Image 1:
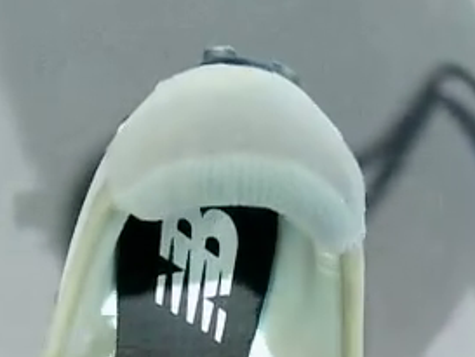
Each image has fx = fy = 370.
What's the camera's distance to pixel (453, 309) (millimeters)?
198

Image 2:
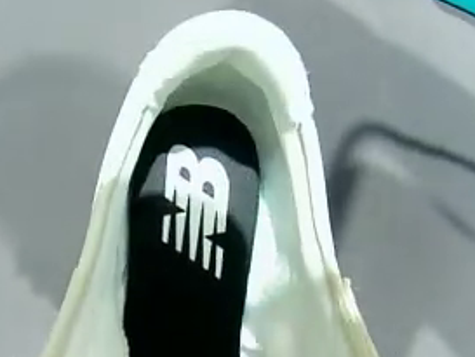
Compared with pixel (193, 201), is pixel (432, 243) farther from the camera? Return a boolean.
true

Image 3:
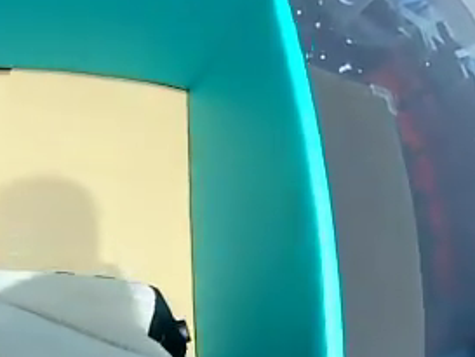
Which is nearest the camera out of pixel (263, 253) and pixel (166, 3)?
pixel (263, 253)

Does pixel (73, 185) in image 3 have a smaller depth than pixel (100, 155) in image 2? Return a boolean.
false

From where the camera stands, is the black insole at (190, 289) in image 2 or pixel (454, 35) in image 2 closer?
black insole at (190, 289) in image 2

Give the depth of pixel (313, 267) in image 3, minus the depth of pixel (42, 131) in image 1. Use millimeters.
-23

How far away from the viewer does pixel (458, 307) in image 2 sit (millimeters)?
233

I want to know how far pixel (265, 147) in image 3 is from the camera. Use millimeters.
181

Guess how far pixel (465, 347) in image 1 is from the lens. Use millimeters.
203

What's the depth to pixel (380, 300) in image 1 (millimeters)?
189

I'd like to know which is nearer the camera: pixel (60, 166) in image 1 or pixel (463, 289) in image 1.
pixel (60, 166) in image 1

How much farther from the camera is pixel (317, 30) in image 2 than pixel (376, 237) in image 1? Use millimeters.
50

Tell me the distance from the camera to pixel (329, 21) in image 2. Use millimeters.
239

